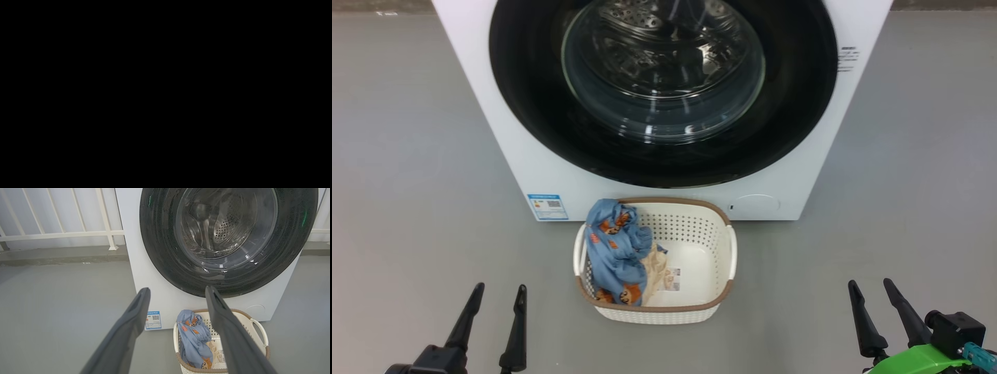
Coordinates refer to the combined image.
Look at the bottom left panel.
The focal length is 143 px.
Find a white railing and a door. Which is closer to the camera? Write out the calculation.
White railing: at (54, 234), depth: about 102.8 cm
Door: at (159, 237), depth: about 39.0 cm
Compare the depths: 39.0 < 102.8
Closer: door
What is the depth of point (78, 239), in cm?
115.2
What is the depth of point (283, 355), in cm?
50.9
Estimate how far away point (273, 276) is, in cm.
45.1
